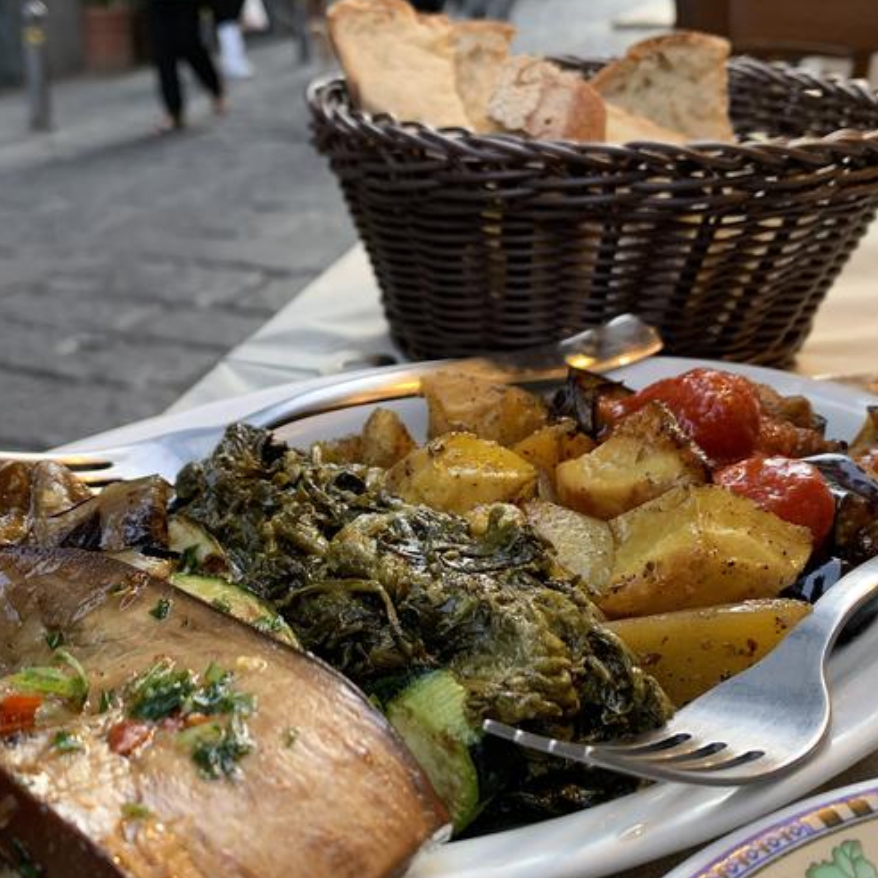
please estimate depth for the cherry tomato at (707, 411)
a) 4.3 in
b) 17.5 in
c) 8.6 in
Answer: b
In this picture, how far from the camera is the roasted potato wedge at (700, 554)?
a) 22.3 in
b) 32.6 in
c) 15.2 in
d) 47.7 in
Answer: c
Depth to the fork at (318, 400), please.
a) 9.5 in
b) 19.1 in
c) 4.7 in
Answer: b
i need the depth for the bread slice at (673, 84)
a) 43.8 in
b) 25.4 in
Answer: b
